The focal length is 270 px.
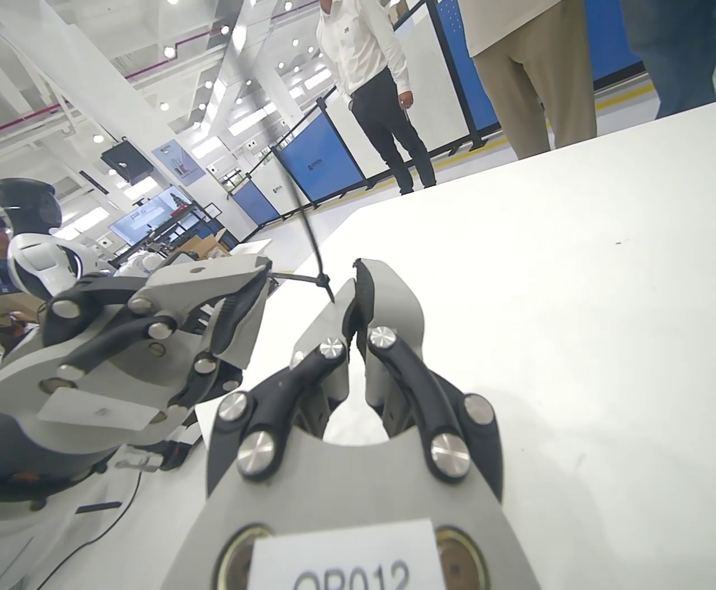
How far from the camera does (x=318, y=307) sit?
1.386 ft

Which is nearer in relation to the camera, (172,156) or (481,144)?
(481,144)

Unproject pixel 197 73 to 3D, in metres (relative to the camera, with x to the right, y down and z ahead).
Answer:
(-2.864, -3.587, 4.294)

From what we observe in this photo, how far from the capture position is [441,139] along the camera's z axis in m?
2.39

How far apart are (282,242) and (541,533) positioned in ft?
12.23

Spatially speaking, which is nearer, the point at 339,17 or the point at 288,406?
the point at 288,406

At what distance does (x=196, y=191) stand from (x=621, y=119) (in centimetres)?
532.5

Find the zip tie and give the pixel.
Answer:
(305, 223)

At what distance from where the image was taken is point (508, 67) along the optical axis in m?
0.91

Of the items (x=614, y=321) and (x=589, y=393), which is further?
(x=614, y=321)

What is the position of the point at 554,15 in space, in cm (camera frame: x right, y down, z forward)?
(57.7, -80.4, 75.9)

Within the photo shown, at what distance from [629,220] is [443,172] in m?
2.27

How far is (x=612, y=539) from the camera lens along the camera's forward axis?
11.2 centimetres

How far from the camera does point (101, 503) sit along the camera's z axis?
161.2 centimetres

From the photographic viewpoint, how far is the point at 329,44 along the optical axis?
1.47 meters

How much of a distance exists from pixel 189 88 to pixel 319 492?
6.46 metres

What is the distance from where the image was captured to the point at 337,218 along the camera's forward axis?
3.01 m

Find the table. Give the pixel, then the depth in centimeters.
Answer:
[559, 279], 22.2 centimeters

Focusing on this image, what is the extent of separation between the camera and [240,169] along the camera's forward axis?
5117 mm
